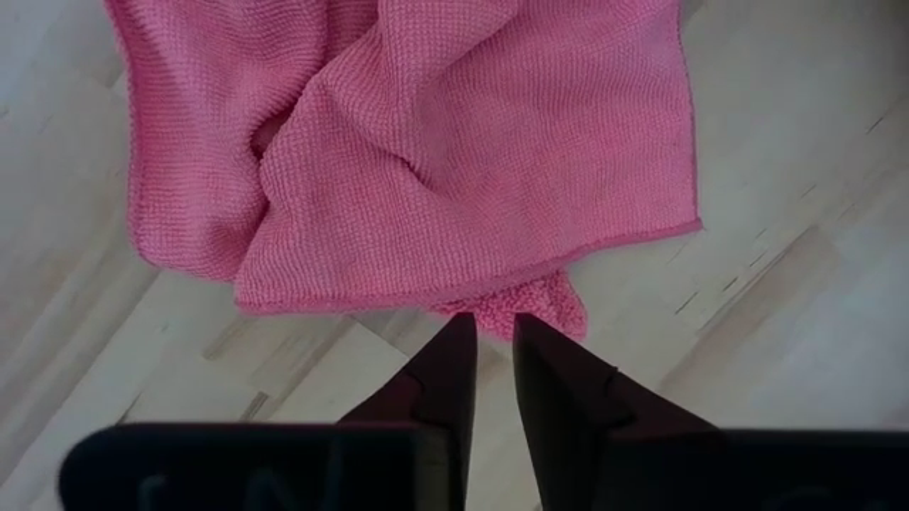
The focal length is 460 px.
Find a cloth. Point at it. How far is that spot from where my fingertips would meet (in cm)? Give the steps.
Where the fingertips would meet: at (500, 340), depth ~ 11.0 cm
Cloth: at (426, 142), depth ~ 15.2 cm
Ahead = object depth - fingertip depth = 15.2 - 11.0 = 4.2 cm
Right of the fingertips ~ -2.0 cm
Down from the fingertips ~ -5.8 cm
Straight-line distance = sqrt(ahead**2 + right**2 + down**2) = sqrt(4.2**2 + (-2.0)**2 + (-5.8)**2) = 7.4 cm
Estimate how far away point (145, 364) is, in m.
0.187
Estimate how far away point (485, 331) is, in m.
0.164
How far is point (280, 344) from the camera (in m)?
0.192
